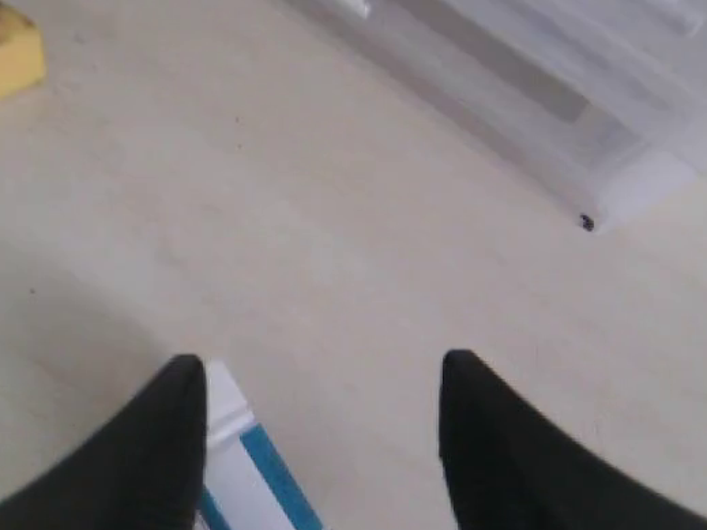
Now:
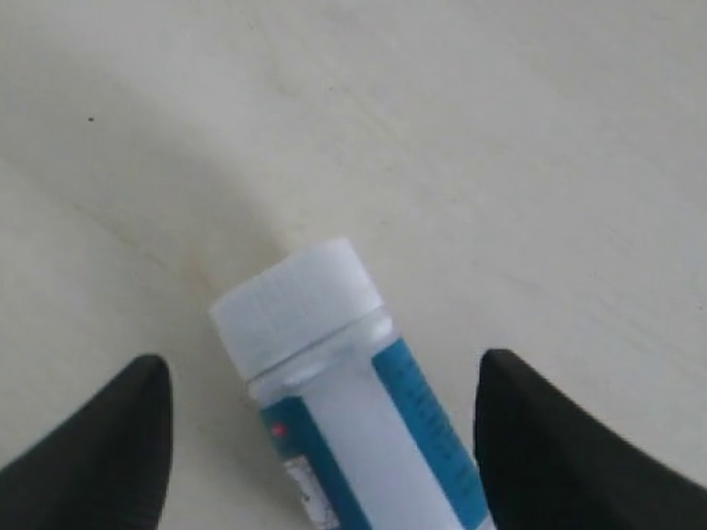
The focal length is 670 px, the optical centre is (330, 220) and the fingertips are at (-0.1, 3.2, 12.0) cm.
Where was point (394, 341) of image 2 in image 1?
[255, 426]
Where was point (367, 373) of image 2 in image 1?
[237, 447]
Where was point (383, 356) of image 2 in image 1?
[247, 436]
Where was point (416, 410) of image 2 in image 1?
[270, 469]
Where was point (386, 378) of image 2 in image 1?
[250, 449]
